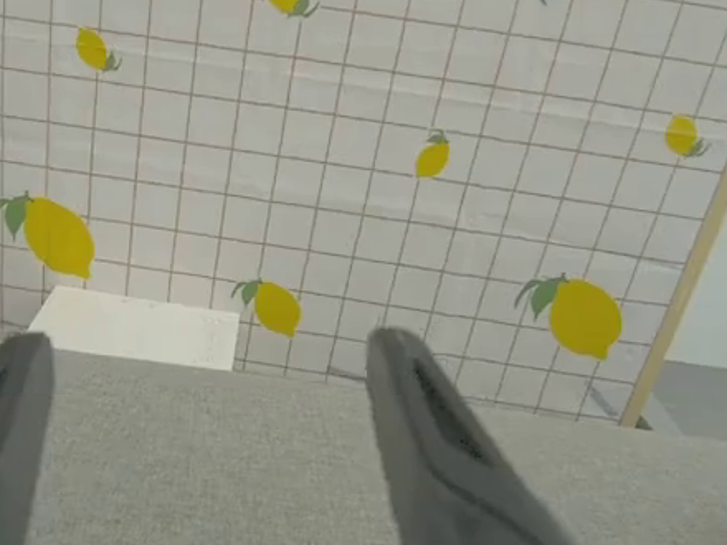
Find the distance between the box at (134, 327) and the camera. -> 33.3 inches
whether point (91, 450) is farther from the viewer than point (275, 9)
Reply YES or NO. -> NO
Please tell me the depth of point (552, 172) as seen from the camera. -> 35.0 inches
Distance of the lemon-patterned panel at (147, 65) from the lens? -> 31.5 inches
